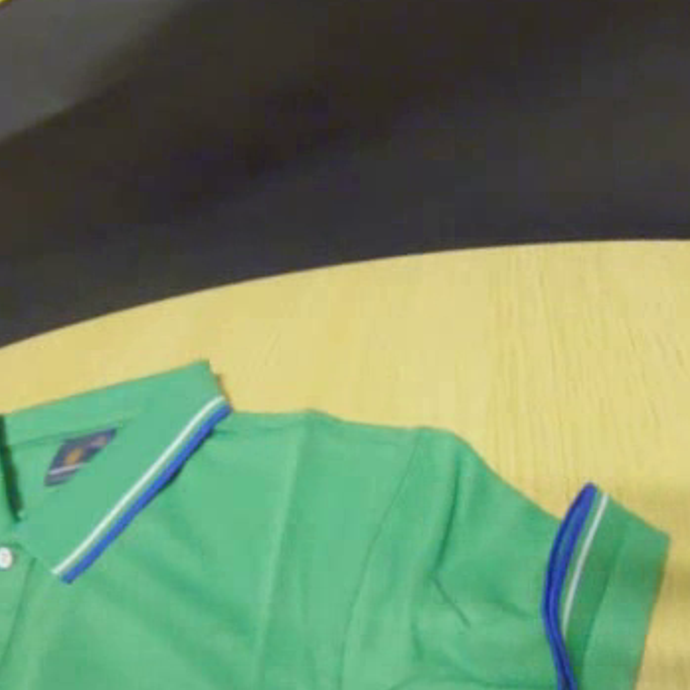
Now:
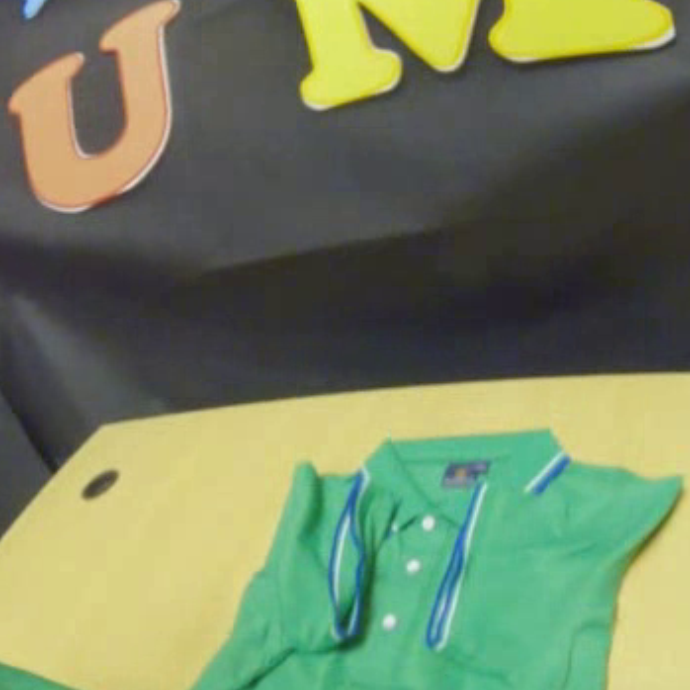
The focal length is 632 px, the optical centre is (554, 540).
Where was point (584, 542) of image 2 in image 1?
[211, 585]
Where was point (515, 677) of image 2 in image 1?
out of view
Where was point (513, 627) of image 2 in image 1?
out of view
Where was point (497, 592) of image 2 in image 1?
out of view
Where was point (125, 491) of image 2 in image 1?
out of view
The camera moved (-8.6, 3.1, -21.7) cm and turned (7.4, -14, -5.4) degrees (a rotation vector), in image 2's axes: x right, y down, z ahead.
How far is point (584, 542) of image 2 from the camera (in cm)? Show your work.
Same point in image 1: (211, 585)
Lens distortion: too large to triangulate
Depth ≈ 41.9 cm
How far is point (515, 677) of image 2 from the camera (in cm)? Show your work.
Same point in image 1: out of view, so can't triangulate
Depth ≈ 35.2 cm
